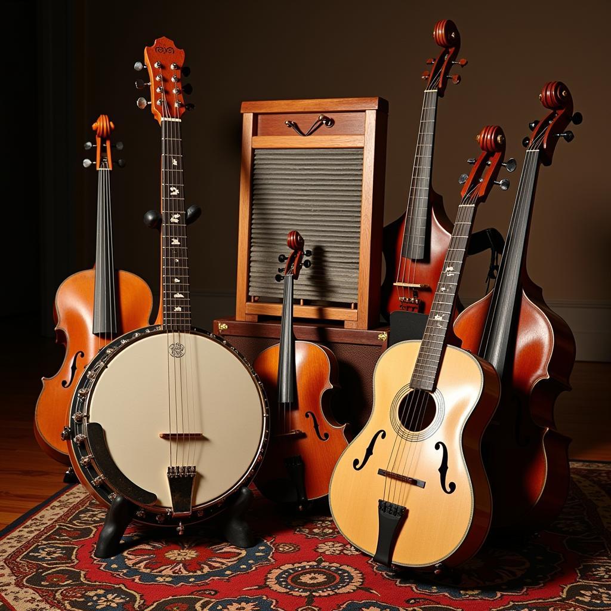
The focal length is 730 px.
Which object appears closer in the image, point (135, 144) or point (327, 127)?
point (327, 127)

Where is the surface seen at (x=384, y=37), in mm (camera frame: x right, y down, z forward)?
(607, -2058, 5617)

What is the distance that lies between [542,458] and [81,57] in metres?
5.21

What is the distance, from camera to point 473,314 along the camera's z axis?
2.31m

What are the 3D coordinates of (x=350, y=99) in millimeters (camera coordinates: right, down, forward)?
(161, -736, 2621)

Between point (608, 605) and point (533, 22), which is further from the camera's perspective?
point (533, 22)

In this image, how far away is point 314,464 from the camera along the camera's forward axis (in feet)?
8.05

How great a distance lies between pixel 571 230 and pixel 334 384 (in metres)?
3.54

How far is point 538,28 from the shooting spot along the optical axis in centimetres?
535

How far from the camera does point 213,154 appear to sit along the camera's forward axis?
6.00m

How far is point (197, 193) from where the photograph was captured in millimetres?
6047

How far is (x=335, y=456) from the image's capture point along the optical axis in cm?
244

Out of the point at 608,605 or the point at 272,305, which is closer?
the point at 608,605

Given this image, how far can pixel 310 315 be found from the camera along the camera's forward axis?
271 centimetres

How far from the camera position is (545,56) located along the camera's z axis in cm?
536

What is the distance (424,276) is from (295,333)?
1.72 feet

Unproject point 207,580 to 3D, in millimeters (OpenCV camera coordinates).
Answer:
(-263, 738, 1963)

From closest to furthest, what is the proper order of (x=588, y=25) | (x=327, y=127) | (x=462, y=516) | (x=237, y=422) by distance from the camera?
(x=462, y=516), (x=237, y=422), (x=327, y=127), (x=588, y=25)

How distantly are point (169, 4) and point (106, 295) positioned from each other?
4.21 meters

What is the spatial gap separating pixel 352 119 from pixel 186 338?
3.37 feet

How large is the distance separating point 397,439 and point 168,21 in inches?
197

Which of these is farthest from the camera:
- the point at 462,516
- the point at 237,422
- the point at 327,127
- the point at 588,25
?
the point at 588,25

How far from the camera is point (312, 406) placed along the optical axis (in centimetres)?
247
